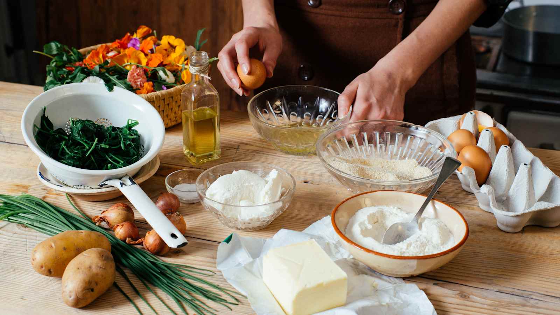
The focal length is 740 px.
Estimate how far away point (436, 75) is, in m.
1.40
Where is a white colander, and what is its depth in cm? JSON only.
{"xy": [105, 115], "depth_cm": 115.1}
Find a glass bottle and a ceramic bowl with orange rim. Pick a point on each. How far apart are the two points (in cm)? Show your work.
Glass bottle: at (200, 112), depth ≈ 114.5 cm
Ceramic bowl with orange rim: at (408, 206), depth ≈ 100.5 cm
Gap across the image ≈ 32.7 cm
Depth gap = 114.5 − 100.5 = 14.0 cm
Distance = √(gap across the image² + depth gap²) = √(32.7² + 14.0²) = 35.6 cm
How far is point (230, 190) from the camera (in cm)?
101.1
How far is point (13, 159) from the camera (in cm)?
116.1
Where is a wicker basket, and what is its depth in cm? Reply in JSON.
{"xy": [159, 99], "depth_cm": 122.0}
